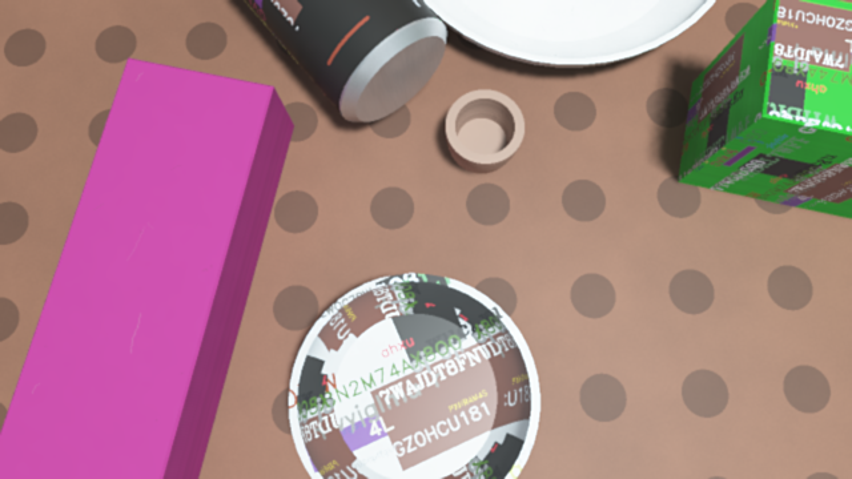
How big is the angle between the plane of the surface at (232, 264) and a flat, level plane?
90°
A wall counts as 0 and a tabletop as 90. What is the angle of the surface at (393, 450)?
90°
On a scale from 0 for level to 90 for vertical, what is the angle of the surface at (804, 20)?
0°
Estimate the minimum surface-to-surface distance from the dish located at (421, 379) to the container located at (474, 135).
5cm
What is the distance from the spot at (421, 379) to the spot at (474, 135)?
10cm
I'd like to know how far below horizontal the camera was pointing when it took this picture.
78°
